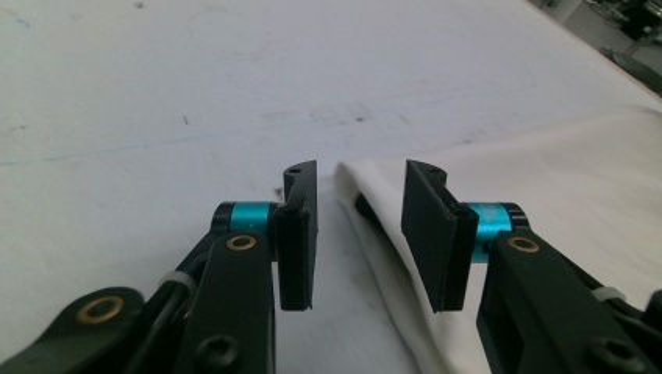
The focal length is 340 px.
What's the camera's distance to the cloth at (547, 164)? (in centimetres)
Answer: About 23.7 cm.
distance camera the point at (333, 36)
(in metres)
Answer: About 0.254 m.
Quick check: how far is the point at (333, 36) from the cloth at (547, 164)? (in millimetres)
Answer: About 180 mm.
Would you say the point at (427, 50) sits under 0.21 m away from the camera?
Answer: Nope.
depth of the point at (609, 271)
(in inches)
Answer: About 7.3 in.
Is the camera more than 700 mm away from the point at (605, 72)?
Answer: Nope.
